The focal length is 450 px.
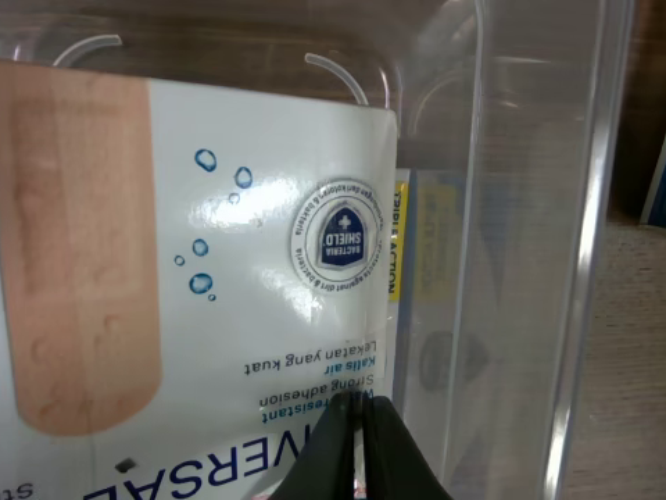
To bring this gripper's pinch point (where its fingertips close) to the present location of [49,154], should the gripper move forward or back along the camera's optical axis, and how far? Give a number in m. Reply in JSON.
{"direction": "back", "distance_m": 0.022}

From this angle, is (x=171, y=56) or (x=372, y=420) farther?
(x=171, y=56)

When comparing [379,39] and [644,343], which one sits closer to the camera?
[379,39]

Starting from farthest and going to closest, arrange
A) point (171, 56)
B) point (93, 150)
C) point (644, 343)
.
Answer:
1. point (644, 343)
2. point (171, 56)
3. point (93, 150)

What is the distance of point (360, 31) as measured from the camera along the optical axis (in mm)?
148

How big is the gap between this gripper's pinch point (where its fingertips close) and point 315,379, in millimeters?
13

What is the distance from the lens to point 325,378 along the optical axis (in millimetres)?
96

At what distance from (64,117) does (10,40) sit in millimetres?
92

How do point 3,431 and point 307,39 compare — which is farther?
point 307,39

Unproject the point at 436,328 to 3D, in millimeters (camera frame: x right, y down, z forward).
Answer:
(43, 32, 182)

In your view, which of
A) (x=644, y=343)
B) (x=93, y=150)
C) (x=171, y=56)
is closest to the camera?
(x=93, y=150)

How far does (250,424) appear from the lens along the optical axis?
9.2 centimetres

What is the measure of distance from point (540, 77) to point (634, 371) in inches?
5.12

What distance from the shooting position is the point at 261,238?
0.287ft

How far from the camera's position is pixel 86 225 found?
0.077m

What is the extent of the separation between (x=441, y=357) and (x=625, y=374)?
0.080m

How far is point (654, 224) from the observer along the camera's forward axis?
15.6 centimetres

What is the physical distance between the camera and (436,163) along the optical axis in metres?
0.169

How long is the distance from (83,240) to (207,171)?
23 millimetres

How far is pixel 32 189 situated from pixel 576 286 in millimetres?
182

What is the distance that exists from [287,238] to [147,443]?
0.047 meters

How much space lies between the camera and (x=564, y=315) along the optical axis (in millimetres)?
181

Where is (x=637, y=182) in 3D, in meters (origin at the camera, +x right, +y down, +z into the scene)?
(0.120, -0.027, 0.167)

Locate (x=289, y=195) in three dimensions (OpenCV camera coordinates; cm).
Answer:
(-0.8, -1.1, 8.8)

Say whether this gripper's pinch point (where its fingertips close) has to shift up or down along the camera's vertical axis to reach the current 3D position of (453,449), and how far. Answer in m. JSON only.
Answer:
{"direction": "down", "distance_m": 0.052}

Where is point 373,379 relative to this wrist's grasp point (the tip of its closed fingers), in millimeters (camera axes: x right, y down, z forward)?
(2, -5, 7)

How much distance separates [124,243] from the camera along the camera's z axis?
0.079m
